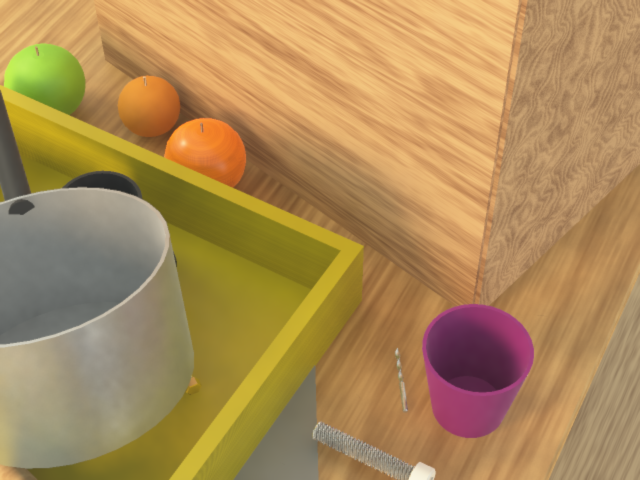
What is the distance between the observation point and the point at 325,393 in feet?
3.204

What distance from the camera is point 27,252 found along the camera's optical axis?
96.9 cm

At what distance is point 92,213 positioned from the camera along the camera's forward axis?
0.954 m

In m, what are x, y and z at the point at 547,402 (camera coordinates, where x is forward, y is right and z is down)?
(0.970, 0.187, 0.133)

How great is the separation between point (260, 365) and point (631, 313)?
4.725 feet

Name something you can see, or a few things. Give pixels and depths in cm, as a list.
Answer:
- bolt (371, 454): 91.5 cm

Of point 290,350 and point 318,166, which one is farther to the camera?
point 318,166

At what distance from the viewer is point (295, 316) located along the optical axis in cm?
93.5

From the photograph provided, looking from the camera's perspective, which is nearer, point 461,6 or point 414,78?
point 461,6

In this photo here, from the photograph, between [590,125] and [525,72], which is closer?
[525,72]

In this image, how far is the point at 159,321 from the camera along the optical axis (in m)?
0.847

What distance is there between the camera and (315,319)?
37.22 inches

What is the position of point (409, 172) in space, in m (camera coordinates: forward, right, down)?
(0.964, 0.073, -0.055)

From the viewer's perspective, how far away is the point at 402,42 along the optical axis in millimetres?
873

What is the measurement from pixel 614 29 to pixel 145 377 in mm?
440

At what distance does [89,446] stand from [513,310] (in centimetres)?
39.1

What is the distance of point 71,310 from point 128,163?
14.7cm

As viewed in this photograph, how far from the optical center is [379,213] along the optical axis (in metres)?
1.034
